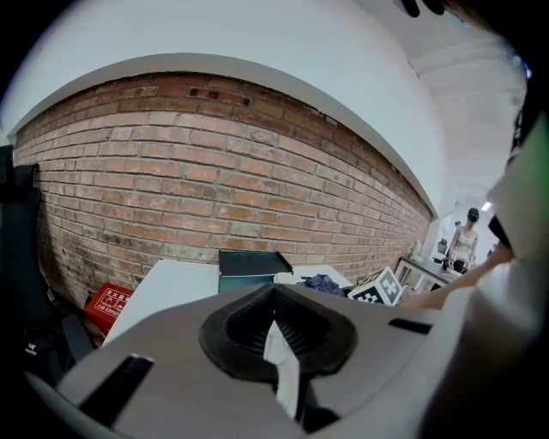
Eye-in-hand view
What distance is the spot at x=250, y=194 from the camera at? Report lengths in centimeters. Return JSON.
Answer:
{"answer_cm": 45.9}
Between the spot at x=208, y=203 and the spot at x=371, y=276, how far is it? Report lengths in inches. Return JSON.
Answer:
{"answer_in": 20.2}
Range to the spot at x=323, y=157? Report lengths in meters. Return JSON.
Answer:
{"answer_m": 0.509}
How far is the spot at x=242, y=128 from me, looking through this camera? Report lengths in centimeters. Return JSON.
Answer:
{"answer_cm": 39.2}
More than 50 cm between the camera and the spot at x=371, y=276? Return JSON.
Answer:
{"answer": false}
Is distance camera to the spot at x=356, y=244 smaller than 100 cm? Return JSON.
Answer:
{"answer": true}
